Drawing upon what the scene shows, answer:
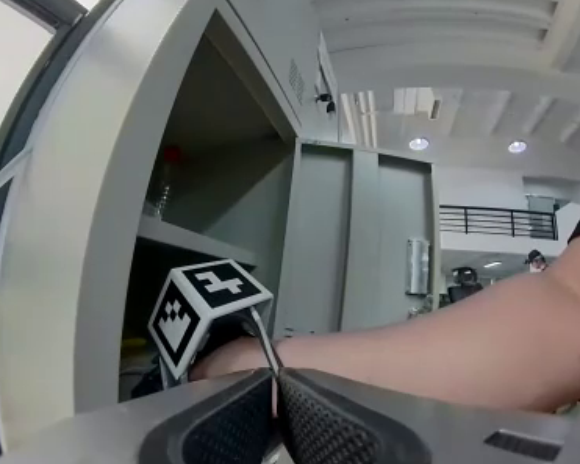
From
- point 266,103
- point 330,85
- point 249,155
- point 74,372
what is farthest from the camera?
point 330,85

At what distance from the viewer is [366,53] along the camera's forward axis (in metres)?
1.56

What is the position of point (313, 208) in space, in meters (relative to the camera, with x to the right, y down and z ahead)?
(0.038, -0.038, 0.384)

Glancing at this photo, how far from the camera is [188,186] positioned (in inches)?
18.98

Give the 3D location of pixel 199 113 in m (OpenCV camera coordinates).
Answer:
(-0.148, -0.203, 0.362)

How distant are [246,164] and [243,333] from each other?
346 mm

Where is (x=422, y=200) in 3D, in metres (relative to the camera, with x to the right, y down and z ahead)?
(0.233, -0.057, 0.392)

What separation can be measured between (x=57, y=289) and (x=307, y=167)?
0.37 m

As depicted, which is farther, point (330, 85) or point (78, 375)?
point (330, 85)

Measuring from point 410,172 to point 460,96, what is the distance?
5322 millimetres

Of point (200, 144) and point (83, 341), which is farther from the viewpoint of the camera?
point (200, 144)

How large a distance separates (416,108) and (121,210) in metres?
5.96

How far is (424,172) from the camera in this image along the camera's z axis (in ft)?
1.32

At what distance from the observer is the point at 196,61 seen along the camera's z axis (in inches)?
9.72

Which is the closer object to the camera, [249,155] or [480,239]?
[249,155]

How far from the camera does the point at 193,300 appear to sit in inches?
6.24

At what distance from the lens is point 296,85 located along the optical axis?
393mm

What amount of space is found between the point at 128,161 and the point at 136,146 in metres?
0.01

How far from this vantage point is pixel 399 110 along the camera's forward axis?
4789mm

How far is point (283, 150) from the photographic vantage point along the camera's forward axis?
422mm

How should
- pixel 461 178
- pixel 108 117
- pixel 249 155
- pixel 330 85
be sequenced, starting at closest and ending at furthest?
pixel 108 117, pixel 249 155, pixel 330 85, pixel 461 178

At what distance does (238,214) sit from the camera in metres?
0.43

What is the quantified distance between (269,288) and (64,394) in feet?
1.00
